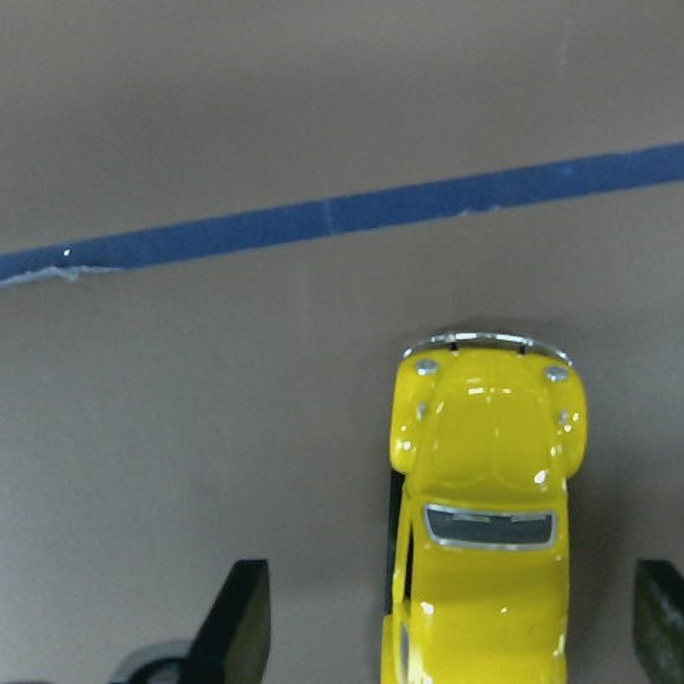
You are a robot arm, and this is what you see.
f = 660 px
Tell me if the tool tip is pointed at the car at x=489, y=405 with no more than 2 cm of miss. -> No
